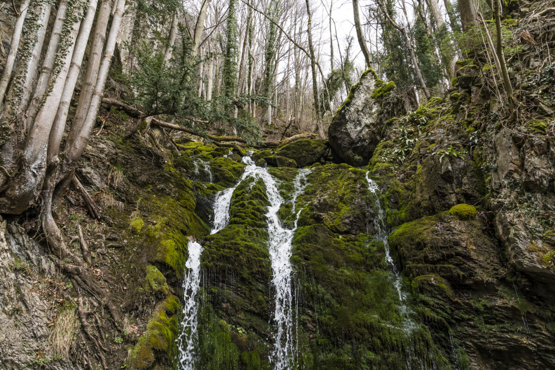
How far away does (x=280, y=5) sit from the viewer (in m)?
21.1

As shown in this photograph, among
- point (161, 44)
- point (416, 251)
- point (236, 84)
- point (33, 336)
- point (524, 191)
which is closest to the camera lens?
point (33, 336)

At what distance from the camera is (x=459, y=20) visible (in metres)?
10.2

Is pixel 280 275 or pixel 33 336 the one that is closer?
pixel 33 336

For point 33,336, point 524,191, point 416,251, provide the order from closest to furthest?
point 33,336, point 524,191, point 416,251

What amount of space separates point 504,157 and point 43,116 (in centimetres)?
858

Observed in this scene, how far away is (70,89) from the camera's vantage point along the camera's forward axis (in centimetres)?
483

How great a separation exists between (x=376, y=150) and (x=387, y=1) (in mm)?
10532

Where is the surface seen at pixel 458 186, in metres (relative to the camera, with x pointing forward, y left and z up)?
(6.46, -4.36, -0.03)

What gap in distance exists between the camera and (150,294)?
4.96 metres

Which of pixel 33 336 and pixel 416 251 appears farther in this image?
pixel 416 251

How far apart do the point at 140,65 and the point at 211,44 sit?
22.3 m

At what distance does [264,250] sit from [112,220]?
137 inches

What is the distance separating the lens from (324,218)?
7.71 meters

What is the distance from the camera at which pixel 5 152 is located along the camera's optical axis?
160 inches

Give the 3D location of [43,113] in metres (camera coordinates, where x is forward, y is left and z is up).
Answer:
(4.38, 3.82, 1.17)

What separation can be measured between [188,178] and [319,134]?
746 centimetres

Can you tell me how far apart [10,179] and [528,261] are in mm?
8474

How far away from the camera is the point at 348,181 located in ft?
29.3

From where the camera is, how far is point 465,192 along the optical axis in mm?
6344

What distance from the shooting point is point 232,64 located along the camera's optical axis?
15.1 metres

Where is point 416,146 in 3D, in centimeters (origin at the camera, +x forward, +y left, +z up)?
(852, -441, 123)

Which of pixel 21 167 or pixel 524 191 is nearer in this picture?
pixel 21 167
